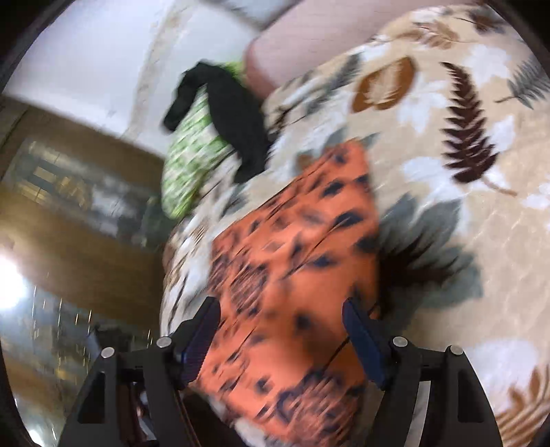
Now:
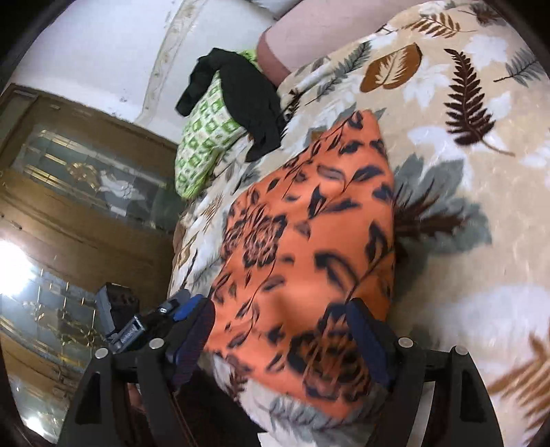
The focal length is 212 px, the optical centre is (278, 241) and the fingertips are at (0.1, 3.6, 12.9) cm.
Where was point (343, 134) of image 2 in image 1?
[327, 172]
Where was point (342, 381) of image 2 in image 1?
[326, 431]
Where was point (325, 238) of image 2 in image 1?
[306, 295]
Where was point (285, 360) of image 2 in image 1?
[274, 410]
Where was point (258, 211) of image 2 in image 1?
[242, 255]
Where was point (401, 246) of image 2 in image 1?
[388, 298]
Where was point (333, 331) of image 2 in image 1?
[316, 392]
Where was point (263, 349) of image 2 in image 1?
[252, 398]
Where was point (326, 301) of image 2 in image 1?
[310, 363]
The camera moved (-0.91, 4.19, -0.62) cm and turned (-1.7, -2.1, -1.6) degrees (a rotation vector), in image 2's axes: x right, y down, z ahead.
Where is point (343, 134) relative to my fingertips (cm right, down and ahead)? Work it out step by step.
Same point in image 1: (327, 172)
Lens distortion: too large to triangulate
Depth ≈ 19.6 cm
Right of the camera ≈ 6.9 cm
Down from the camera ≈ -11.4 cm
Offset = (right, down, depth) - fingertips = (6.9, -11.4, 19.6) - (0.1, 3.6, 12.9) = (6.8, -15.0, 6.7) cm
Between the fingers? no
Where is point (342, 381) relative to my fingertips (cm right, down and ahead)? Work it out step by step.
Same point in image 1: (326, 431)
Lens distortion: too large to triangulate
Depth ≈ 11.2 cm
Right of the camera ≈ 4.2 cm
Down from the camera ≈ 9.1 cm
Offset = (right, down, depth) - fingertips = (4.2, 9.1, 11.2) - (0.1, 3.6, 12.9) = (4.1, 5.5, -1.7) cm
Between the fingers? no
